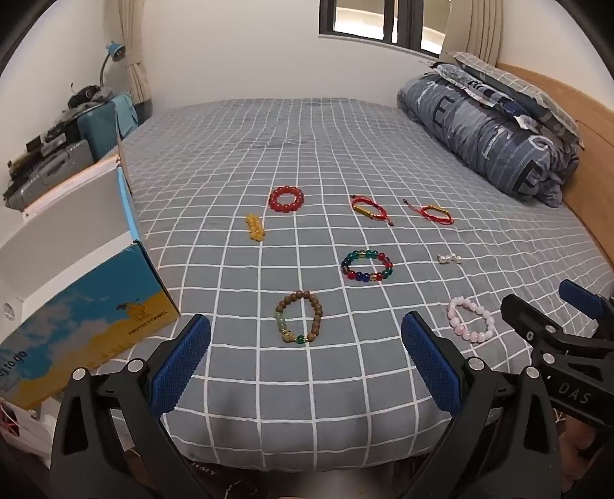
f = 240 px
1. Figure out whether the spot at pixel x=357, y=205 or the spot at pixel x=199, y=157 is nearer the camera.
The closer one is the spot at pixel x=357, y=205.
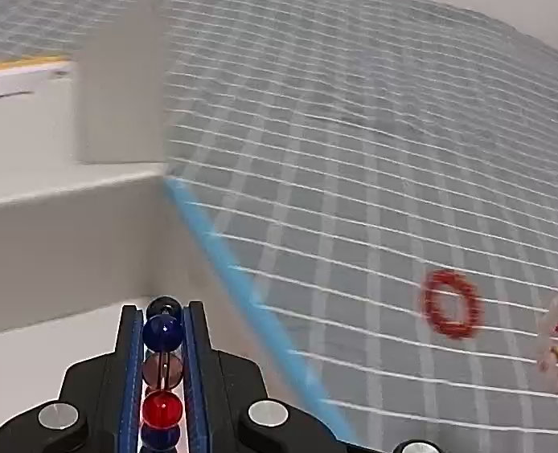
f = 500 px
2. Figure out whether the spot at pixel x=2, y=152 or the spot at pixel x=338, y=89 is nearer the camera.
The closer one is the spot at pixel x=2, y=152.
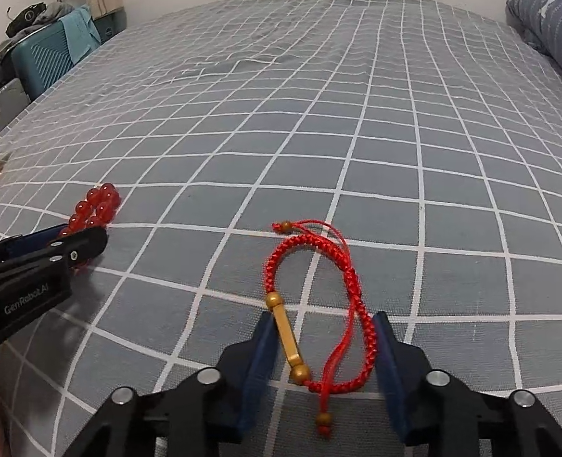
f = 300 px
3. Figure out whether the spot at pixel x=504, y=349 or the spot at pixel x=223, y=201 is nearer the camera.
The closer one is the spot at pixel x=504, y=349.
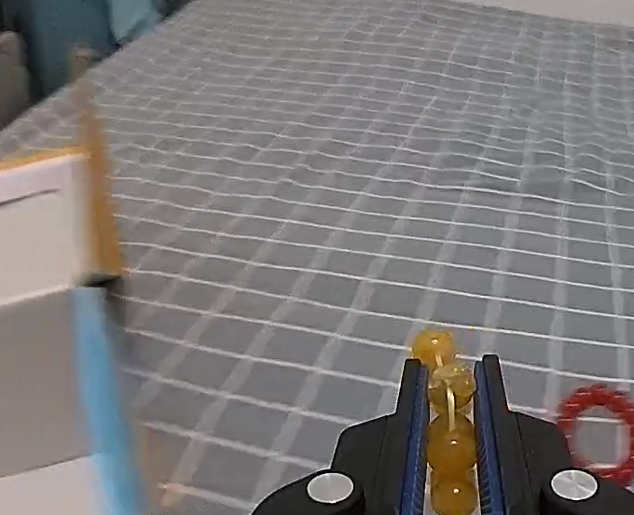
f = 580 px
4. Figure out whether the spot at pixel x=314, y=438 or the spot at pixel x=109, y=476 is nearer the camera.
The closer one is the spot at pixel x=109, y=476.
